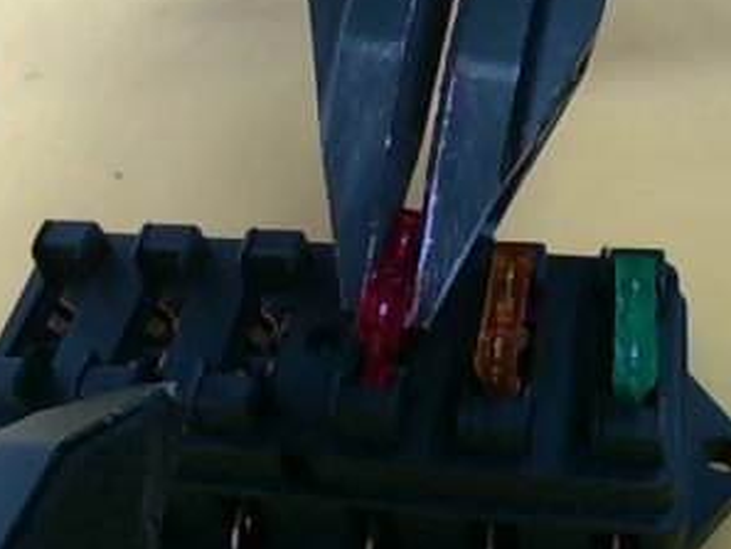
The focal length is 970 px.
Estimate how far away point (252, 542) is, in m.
0.131
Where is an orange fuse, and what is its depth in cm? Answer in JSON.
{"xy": [503, 313], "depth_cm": 11.9}
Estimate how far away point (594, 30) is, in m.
0.103
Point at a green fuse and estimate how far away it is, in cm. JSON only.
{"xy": [631, 323], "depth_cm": 11.7}
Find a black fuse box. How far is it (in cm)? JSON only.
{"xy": [343, 464], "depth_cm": 11.9}
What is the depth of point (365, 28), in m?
0.106
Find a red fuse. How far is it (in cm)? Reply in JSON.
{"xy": [387, 294], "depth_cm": 11.5}
